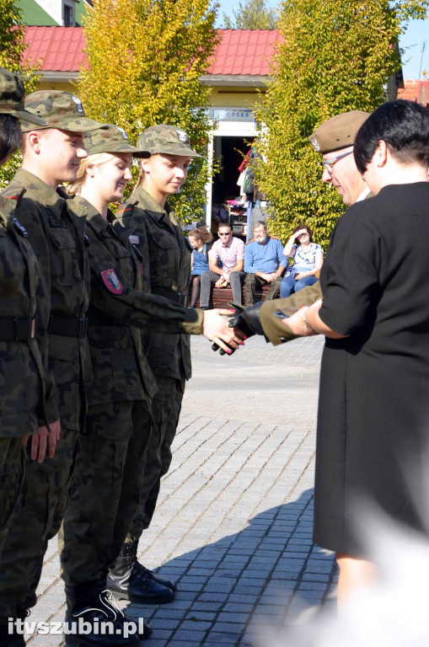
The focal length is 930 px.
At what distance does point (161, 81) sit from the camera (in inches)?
762

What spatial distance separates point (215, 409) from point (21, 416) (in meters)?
6.16

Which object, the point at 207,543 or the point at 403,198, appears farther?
the point at 207,543

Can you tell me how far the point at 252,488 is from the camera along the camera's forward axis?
247 inches

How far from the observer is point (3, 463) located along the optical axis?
2939 mm

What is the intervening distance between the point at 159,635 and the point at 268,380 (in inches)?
270

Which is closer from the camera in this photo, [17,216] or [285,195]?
[17,216]

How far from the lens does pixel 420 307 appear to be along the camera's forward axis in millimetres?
2990

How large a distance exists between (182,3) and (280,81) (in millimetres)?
2522

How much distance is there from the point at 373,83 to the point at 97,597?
16354mm

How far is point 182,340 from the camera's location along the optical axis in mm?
4742

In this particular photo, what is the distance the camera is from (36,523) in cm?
342

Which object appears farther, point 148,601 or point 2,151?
point 148,601

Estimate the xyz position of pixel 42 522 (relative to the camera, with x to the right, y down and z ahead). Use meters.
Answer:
(-0.64, 0.74, 3.44)

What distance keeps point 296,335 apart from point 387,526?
0.76 metres

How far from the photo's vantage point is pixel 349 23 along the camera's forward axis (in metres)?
18.7

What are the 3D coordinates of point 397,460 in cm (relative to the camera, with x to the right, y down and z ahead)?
(60, 45, 304)

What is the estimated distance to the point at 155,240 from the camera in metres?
4.63

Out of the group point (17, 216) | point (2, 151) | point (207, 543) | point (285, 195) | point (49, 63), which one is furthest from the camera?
point (49, 63)

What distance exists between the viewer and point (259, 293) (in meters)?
17.3

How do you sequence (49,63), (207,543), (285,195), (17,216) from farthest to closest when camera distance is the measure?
(49,63), (285,195), (207,543), (17,216)

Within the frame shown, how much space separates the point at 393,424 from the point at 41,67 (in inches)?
898

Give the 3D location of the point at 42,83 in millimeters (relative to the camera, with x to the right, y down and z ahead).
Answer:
(-4757, -6634, 25609)
